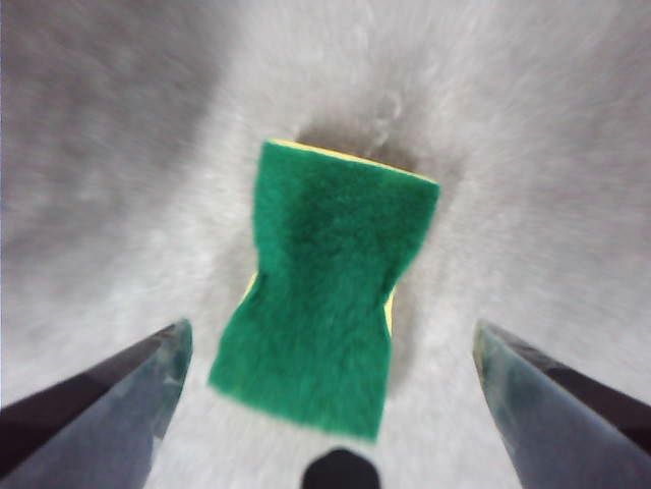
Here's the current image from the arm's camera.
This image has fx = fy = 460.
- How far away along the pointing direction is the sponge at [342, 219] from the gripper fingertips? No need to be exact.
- Approx. 0.04m.
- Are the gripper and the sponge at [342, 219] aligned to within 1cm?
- No.
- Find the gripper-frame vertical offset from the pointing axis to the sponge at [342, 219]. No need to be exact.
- 0.02m up.
